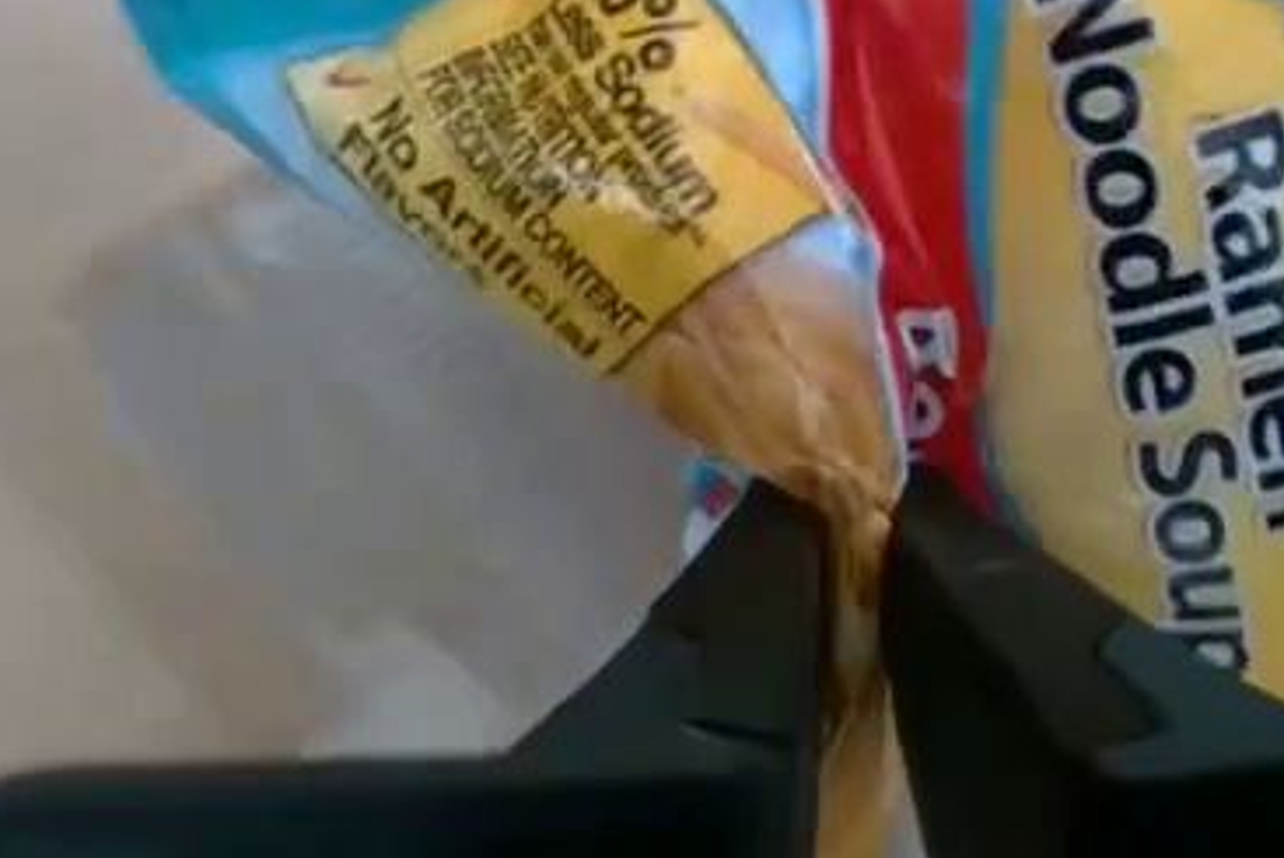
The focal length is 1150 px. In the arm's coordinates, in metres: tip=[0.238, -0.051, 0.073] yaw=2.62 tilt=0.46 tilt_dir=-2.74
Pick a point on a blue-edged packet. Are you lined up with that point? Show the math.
Blue-edged packet: at (1047, 236)
Going straight down, the gripper lands at: (668, 454)
Gap right in the picture ≈ 0.012 m
Gap up in the picture ≈ 0.028 m
Picture right, in the arm's axes = (cos(yaw), sin(yaw)) = (cos(2.62), sin(2.62)) = (-0.867, 0.498)
Picture up, in the arm's axes = (-sin(yaw), cos(yaw)) = (-0.498, -0.867)
Move = gap right × picture right + gap up × picture up = 0.012 × (-0.867, 0.498) + 0.028 × (-0.498, -0.867) = (-0.024, -0.018) m
Target = tip + move = (0.238, -0.051) + (-0.024, -0.018) = (0.214, -0.069) m
Distance to move = √((-0.024)² + (-0.018)²) = 0.030 m
Lined up (within 0.02 m)? 0.030 ≥ 0.02, so no
